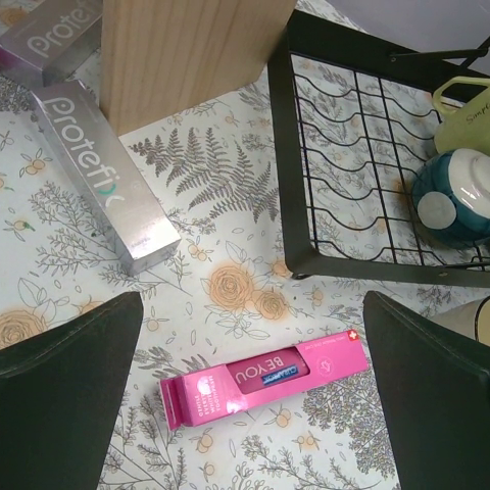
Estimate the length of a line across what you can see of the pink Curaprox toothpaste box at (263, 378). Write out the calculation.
Actual size ~ 3.7 cm
Opposite edges: (257, 355), (270, 402)
Size in the image = sqrt((270 - 257)**2 + (402 - 355)**2) = 49 px
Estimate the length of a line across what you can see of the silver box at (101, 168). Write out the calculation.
Actual size ~ 17.1 cm
Opposite edges: (52, 86), (158, 262)
Size in the image = sqrt((158 - 52)**2 + (262 - 86)**2) = 205 px
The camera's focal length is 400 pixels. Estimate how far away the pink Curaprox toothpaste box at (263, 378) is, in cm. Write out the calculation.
Distance from the camera = focal length * actual size / size in the image = 400 * 3.7 / 49 = 30.2 cm
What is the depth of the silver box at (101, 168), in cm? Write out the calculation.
Distance from the camera = focal length * actual size / size in the image = 400 * 17.1 / 205 = 33.4 cm
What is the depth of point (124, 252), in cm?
31.4
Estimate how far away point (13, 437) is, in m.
0.072
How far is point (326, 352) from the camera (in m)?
0.335
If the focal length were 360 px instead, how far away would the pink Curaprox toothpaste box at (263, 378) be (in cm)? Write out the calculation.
Distance from the camera = focal length * actual size / size in the image = 360 * 3.7 / 49 = 27.2 cm
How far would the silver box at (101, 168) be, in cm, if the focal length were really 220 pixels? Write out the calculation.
Distance from the camera = focal length * actual size / size in the image = 220 * 17.1 / 205 = 18.4 cm
